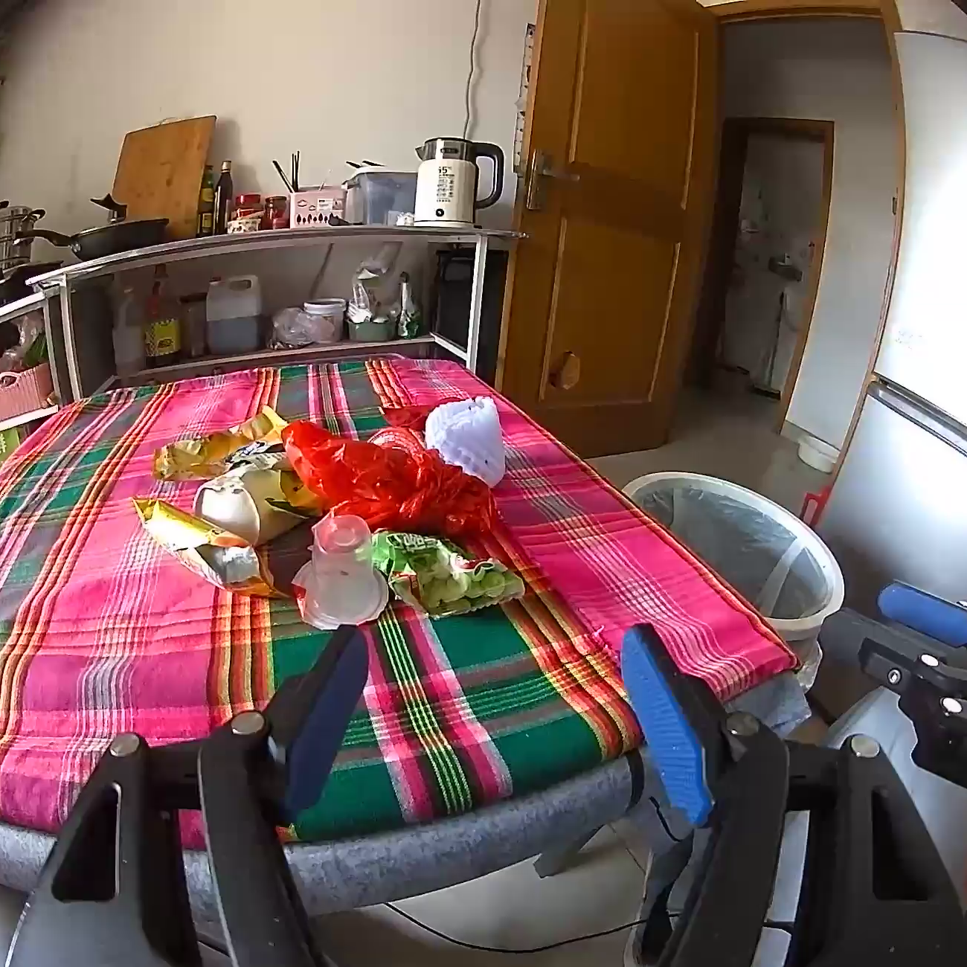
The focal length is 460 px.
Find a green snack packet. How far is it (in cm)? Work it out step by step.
Pixel: (451, 577)
Opposite edges: (428, 614), (455, 546)
Span in the image = sqrt((455 - 428)^2 + (614 - 546)^2) = 73 px
True span ≈ 3.3 cm
Distance from the camera = focal length * true span / span in the image = 460 * 3.3 / 73 = 20.8 cm
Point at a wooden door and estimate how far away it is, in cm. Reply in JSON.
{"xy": [611, 224], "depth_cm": 115.8}
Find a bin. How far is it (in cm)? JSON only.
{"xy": [745, 551], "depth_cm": 47.9}
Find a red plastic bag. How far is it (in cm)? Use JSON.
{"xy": [388, 477], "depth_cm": 22.9}
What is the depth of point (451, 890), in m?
0.451
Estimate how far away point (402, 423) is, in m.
0.408
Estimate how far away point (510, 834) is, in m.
0.135
